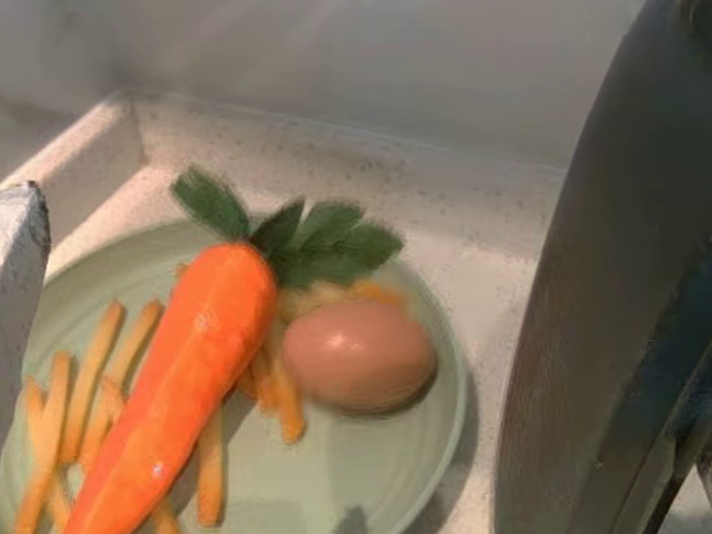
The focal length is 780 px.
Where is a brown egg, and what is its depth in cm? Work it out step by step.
Pixel: (357, 351)
Endpoints: (283, 356), (434, 356)
Size in the image = 434 - 283 = 151 px
True size: about 6.0 cm
Distance = focal length * true size / size in the image = 780 * 6.0 / 151 = 31.0 cm
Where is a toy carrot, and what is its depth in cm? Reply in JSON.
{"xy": [326, 246], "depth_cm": 35.2}
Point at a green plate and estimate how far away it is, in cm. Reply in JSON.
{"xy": [331, 491], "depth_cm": 29.4}
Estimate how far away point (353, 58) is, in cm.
37.1
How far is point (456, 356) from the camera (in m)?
0.309
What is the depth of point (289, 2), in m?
0.370
